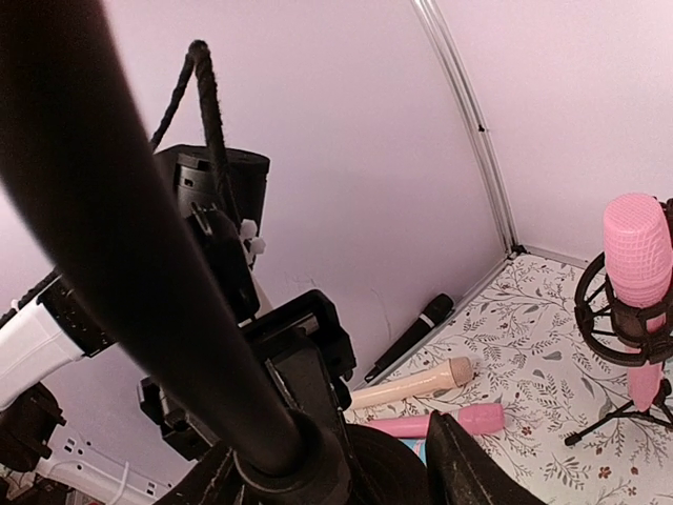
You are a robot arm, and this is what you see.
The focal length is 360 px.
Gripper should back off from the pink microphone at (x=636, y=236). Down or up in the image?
Down.
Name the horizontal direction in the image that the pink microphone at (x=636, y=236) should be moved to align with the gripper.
Left.
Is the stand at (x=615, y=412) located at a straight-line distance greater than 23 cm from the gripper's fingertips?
Yes.
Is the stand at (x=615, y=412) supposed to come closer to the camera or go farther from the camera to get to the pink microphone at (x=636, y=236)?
Closer.
